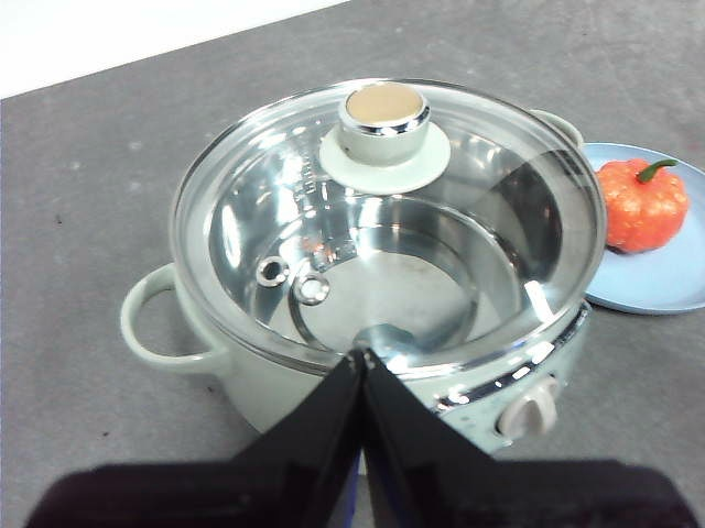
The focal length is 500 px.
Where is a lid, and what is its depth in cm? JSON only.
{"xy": [302, 270], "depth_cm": 33.5}
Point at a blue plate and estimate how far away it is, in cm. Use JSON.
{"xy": [659, 281], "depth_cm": 40.7}
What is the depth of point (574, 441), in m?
0.333
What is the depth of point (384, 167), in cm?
24.7
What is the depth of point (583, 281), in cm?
23.8
